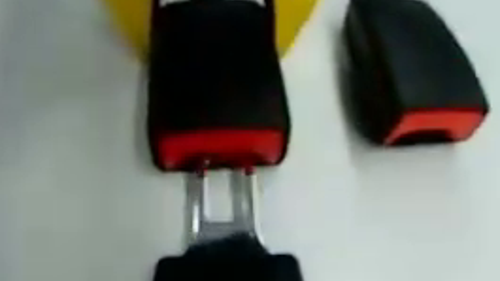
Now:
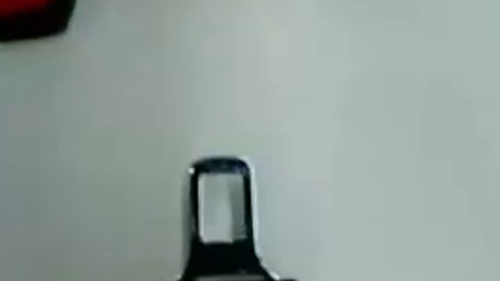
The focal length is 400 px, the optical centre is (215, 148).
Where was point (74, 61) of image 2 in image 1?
out of view
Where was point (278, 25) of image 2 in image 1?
[499, 264]
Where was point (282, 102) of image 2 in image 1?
out of view
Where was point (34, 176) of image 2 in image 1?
out of view
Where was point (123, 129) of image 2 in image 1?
out of view
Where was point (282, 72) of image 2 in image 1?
out of view
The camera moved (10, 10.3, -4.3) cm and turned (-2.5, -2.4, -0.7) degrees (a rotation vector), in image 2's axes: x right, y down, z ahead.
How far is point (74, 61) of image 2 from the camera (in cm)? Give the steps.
Same point in image 1: out of view, so can't triangulate
Depth by eye ≈ 17.3 cm
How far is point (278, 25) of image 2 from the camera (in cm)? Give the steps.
Same point in image 1: (499, 264)
Lens distortion: too large to triangulate
Depth by eye ≈ 17.7 cm
